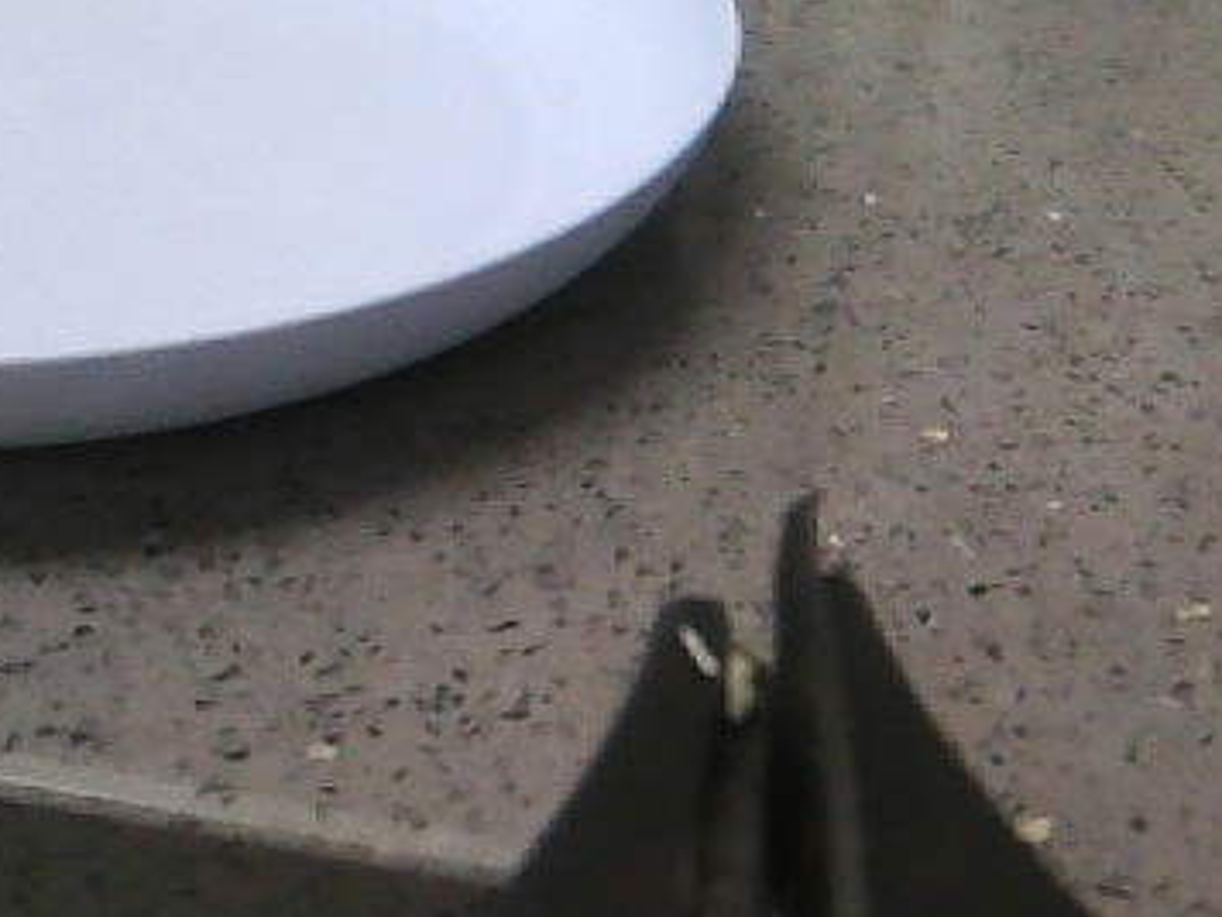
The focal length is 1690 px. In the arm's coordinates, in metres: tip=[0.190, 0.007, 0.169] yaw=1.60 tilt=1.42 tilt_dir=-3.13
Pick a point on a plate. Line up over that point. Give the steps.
Plate: at (94, 108)
Going straight down, the gripper lands: below the picture
Error right in the picture ≈ -0.114 m
Error up in the picture ≈ 0.191 m
Picture right, in the arm's axes = (cos(yaw), sin(yaw)) = (cos(1.60), sin(1.60)) = (-0.029, 1.000)
Picture up, in the arm's axes = (-sin(yaw), cos(yaw)) = (-1.000, -0.029)
Move = error right × picture right + error up × picture up = -0.114 × (-0.029, 1.000) + 0.191 × (-1.000, -0.029) = (-0.188, -0.120) m
Target = tip + move = (0.190, 0.007) + (-0.188, -0.120) = (0.002, -0.113) m
Length of the move = √((-0.188)² + (-0.120)²) = 0.223 m
Lined up already (within 0.02 m)? 0.223 ≥ 0.02, so no
